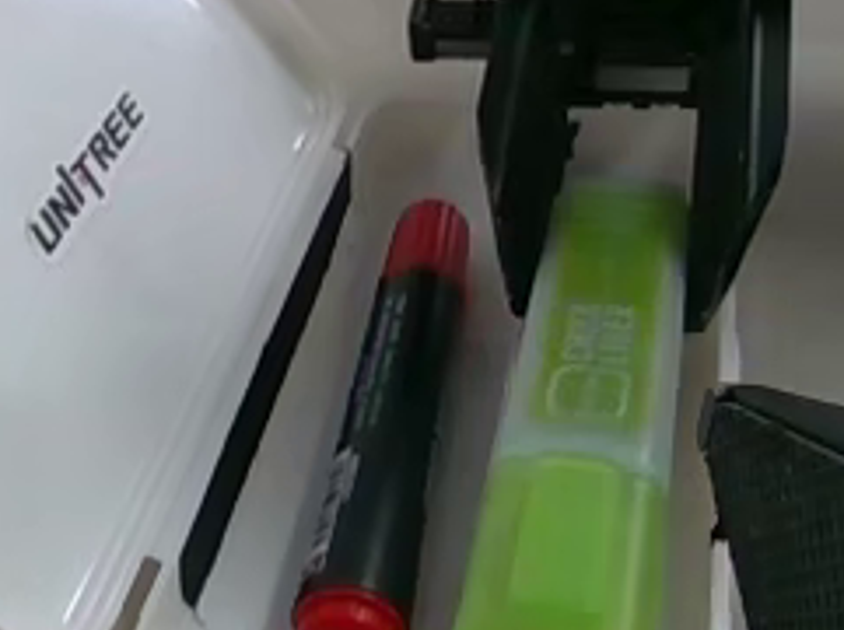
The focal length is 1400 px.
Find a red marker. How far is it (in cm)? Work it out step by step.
Location: (372, 435)
Endpoints: (344, 429), (433, 451)
Size in the image = sqrt((433 - 344)^2 + (451 - 429)^2) = 92 px
True size: about 1.6 cm
Depth = focal length * true size / size in the image = 1400 * 1.6 / 92 = 24.3 cm
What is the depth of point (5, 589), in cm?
21.7
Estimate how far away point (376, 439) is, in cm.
24.6
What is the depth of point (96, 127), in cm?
27.3
